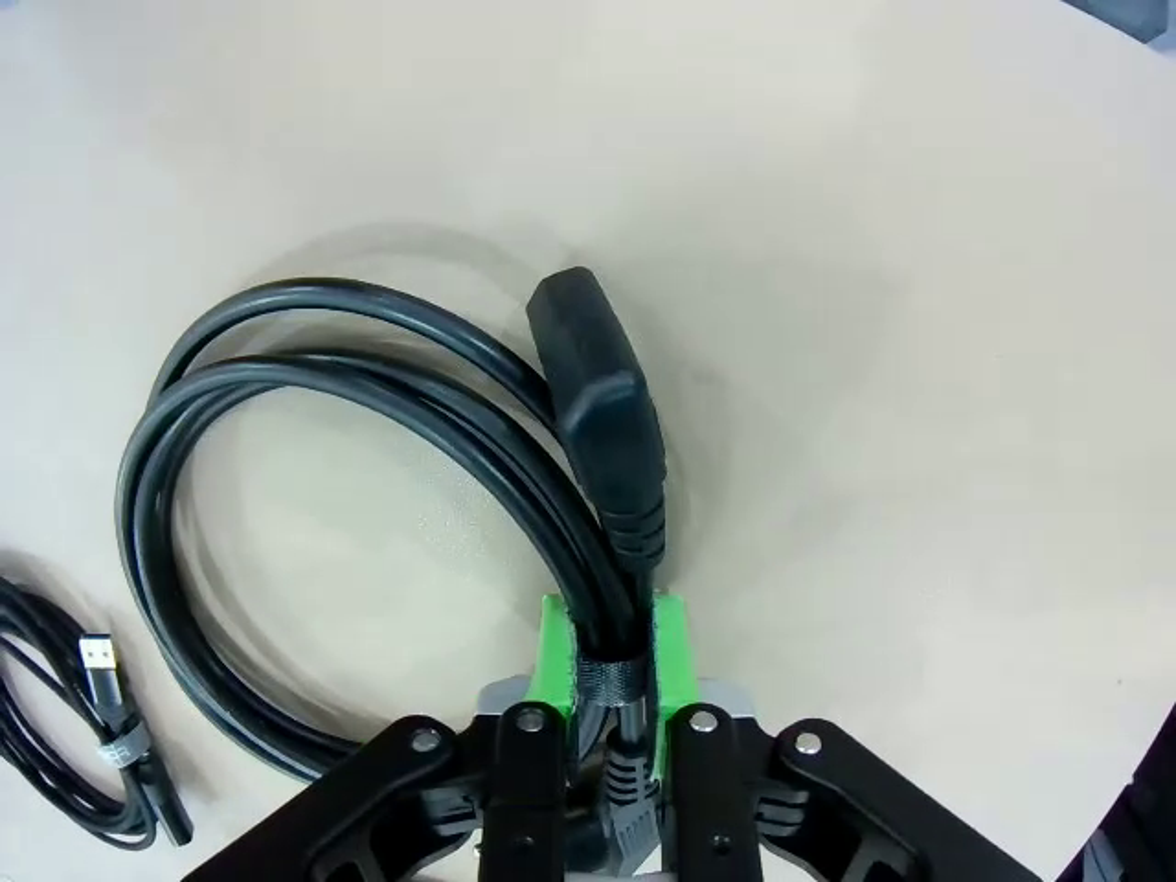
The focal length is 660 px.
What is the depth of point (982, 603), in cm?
15.1
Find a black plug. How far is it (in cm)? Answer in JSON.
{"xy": [598, 394], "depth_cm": 10.4}
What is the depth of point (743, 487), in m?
0.15
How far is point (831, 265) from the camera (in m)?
0.13
